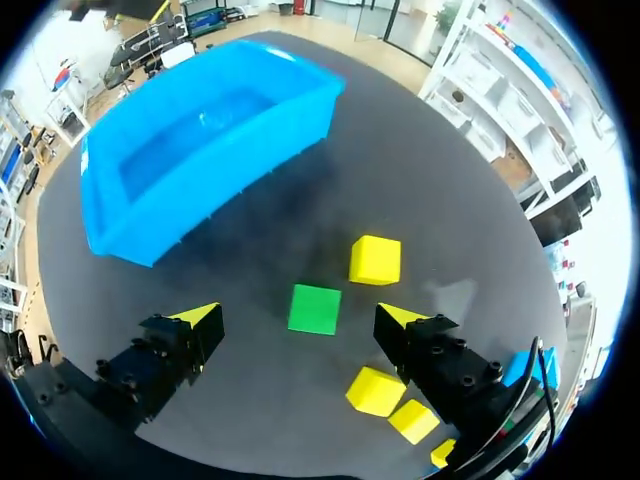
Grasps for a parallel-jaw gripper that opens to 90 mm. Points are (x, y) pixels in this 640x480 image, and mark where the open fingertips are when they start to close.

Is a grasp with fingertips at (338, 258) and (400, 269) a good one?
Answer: Yes

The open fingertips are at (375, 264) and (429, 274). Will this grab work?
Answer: No

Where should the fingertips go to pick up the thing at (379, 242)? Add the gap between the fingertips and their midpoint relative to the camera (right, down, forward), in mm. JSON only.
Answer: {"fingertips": [[327, 250], [409, 275]], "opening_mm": 69, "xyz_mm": [47, 23, 153]}

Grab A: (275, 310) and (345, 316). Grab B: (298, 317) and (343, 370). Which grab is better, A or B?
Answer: A

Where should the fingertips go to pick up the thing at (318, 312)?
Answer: [[275, 302], [347, 314]]

